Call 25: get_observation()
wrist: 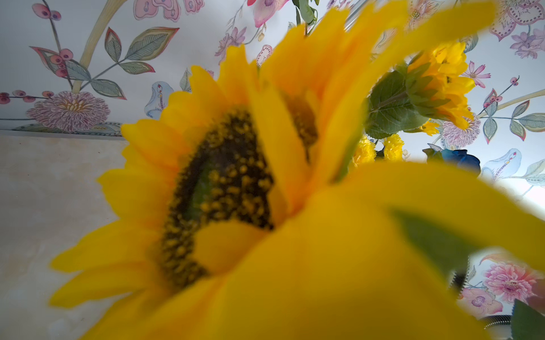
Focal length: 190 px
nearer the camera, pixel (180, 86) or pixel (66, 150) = pixel (66, 150)
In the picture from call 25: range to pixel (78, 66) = 24.7 cm
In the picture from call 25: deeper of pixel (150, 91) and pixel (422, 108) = pixel (150, 91)
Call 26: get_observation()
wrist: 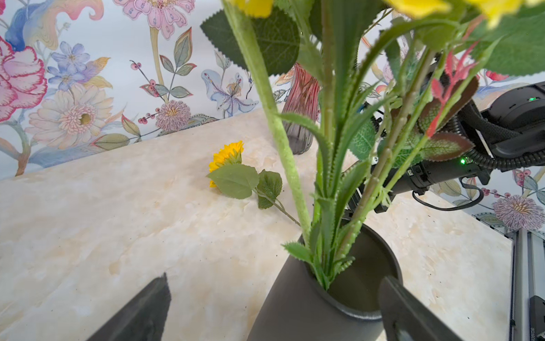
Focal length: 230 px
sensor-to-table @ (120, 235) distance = 36.4 cm
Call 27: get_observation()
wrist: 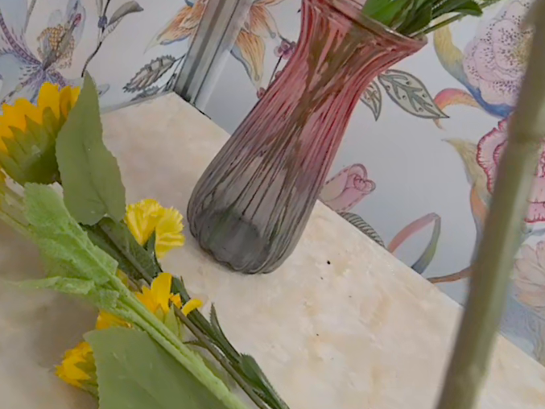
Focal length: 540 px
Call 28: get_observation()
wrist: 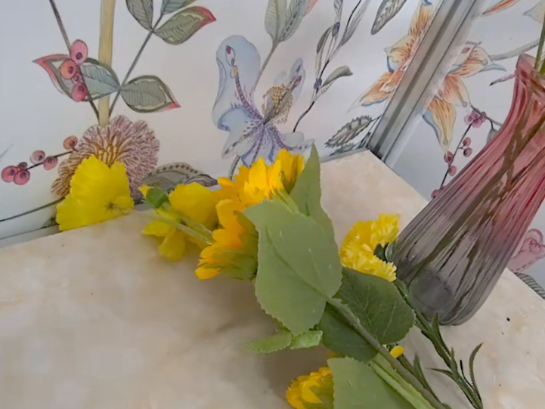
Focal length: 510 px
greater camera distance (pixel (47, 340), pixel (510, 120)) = pixel (510, 120)
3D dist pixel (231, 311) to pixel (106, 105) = 16.2 cm
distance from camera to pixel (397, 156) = 77.6 cm
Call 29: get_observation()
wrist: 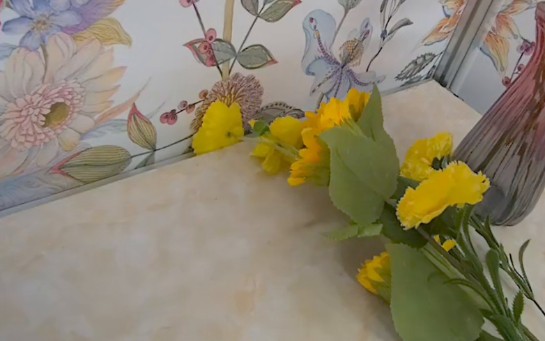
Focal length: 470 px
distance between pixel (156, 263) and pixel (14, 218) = 11.3 cm
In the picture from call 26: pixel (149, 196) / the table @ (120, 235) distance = 8.2 cm
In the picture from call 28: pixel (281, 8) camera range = 45.4 cm
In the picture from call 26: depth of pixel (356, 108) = 9.0 cm
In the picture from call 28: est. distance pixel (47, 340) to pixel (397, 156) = 58.9 cm
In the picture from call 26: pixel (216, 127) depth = 63.5 cm
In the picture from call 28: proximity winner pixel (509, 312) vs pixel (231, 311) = pixel (231, 311)
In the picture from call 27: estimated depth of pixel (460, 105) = 67.6 cm
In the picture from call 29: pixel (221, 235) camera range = 42.1 cm
